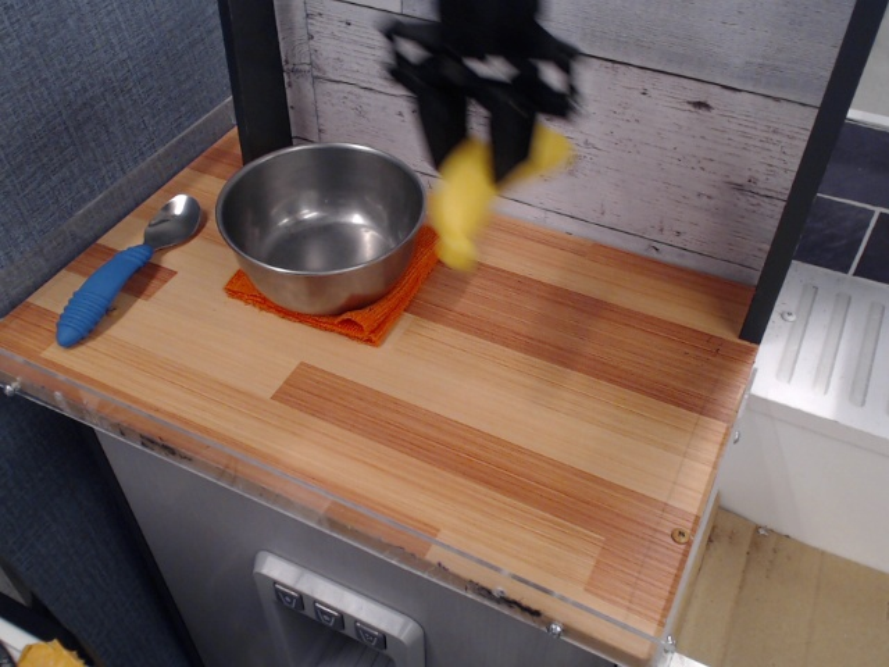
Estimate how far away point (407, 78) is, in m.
0.400
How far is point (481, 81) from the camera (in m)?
0.379
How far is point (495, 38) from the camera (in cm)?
35.5
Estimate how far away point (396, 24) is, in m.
0.394
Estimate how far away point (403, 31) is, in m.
0.387
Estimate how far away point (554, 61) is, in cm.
34.3
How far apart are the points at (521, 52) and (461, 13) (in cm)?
2.9
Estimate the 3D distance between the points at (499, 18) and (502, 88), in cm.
3.0
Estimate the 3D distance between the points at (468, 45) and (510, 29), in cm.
2.0
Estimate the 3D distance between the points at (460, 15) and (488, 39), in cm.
1.5
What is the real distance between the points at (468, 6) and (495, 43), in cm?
1.9
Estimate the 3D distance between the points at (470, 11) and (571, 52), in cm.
4.5
